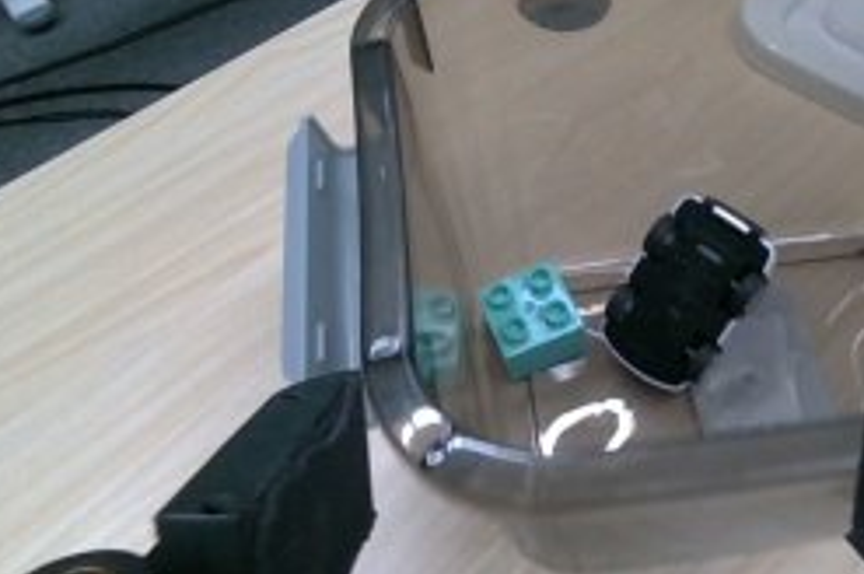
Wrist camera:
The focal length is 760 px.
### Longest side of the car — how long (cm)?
Around 6.6 centimeters long.

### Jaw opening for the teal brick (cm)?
Maybe 3.2 centimeters.

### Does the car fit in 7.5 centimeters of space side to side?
yes

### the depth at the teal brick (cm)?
Roughly 28.0 centimeters.

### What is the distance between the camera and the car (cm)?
The depth is 26.5 centimeters.

